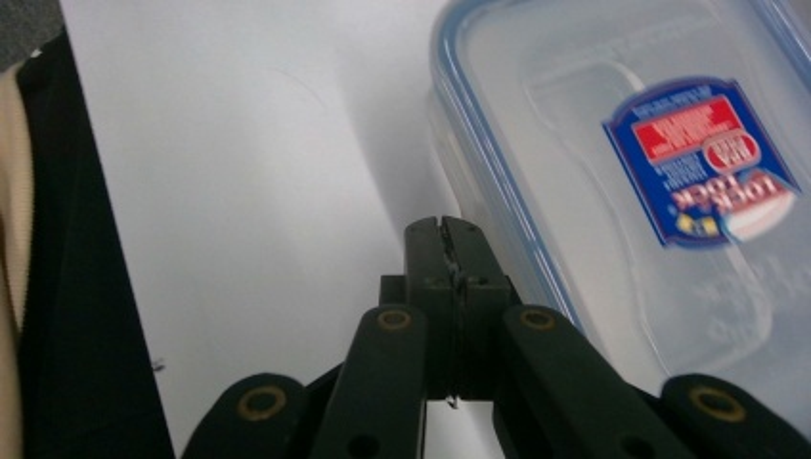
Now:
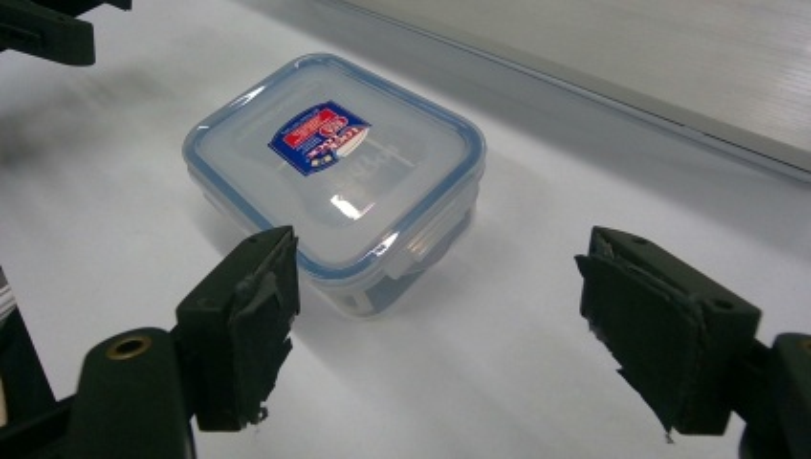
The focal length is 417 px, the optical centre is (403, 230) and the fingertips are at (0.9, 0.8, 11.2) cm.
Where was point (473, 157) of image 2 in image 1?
out of view
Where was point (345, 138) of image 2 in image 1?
[749, 196]
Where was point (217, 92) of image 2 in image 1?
out of view
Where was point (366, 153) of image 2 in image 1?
[779, 254]
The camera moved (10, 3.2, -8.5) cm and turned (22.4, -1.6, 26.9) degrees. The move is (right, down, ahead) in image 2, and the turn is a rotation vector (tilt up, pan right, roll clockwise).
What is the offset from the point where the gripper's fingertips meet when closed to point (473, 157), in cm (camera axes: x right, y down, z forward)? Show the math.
In image 1: out of view, so can't triangulate
Depth ≈ 16.2 cm
Right of the camera = (x - centre x) · depth / focal length = (473 - 403) · 16.2 / 417 = 2.7 cm
Down from the camera = (y - centre y) · depth / focal length = (157 - 230) · 16.2 / 417 = -2.8 cm
From the fingertips = (right, down, depth) - fingertips = (2.7, -2.8, 16.2) - (0.9, 0.8, 11.2) = (1.8, -3.6, 5.0) cm
Between the fingers? no
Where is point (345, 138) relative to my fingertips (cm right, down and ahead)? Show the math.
In image 1: (749, 196)
Lens distortion: small
Corrected for the turn = (749, 196) rotated by (-22.4, 1.6, -26.9) degrees = (742, 198)
Parallax in x = 742 - 345 = 397 px
Pixels from centre = 742 - 403 = 339 px
Depth = (focal length · move right - pixels from centre · move ahead) / parallax = (417 · 10 - 339 · (-8.5)) / 397 = (4170 - (-2881.5)) / 397 = 7051.5 / 397 = 17.8 cm
Right of the camera = (x - centre x) · depth / focal length = (345 - 403) · 17.8 / 417 = -2.5 cm
Down from the camera = (y - centre y) · depth / focal length = (138 - 230) · 17.8 / 417 = -3.9 cm
From the fingertips = (right, down, depth) - fingertips = (-2.5, -3.9, 17.8) - (0.9, 0.8, 11.2) = (-3.4, -4.7, 6.6) cm
Between the fingers? no
